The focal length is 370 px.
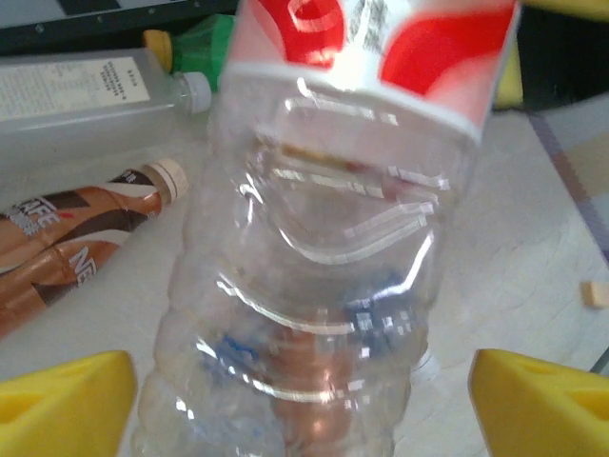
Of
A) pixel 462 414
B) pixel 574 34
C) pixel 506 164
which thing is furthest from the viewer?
pixel 506 164

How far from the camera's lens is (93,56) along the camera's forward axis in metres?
0.238

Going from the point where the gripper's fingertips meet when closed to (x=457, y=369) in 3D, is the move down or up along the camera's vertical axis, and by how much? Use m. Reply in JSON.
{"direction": "down", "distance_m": 0.101}

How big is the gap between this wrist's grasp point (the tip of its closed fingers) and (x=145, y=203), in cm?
19.2

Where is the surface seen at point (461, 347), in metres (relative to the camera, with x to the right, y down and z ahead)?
(0.163, 0.118, 0.371)

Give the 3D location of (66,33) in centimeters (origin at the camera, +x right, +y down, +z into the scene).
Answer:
(-15.8, -13.3, 25.1)

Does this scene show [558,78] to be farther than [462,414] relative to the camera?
No

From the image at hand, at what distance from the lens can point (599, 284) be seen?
487 mm

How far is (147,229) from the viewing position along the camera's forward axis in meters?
0.276

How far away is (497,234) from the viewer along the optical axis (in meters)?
0.448

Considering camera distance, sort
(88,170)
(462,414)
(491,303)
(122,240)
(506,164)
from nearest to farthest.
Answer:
1. (122,240)
2. (88,170)
3. (462,414)
4. (491,303)
5. (506,164)

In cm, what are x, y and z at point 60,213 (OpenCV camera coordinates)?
(-13.3, -0.9, 20.6)

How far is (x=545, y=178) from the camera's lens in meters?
0.534

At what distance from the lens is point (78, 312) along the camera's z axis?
0.241 meters

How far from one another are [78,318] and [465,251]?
14.73 inches

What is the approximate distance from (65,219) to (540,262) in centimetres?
51.0

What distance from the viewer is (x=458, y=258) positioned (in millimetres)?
407

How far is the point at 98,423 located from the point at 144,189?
0.631 feet

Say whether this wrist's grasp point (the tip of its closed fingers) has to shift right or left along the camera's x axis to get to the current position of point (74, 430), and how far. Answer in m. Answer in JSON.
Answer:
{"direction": "left", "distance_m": 0.043}

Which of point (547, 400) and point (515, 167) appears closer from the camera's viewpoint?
point (547, 400)

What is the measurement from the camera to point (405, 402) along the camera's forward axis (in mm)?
319

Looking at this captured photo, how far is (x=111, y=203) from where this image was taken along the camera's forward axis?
22.8cm

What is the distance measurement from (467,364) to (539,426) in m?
0.338

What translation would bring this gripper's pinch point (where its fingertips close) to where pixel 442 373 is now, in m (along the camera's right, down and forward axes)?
(0.135, 0.101, 0.259)

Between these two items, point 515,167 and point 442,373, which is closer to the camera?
point 442,373

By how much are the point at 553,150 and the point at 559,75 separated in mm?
593

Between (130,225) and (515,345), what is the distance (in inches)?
15.89
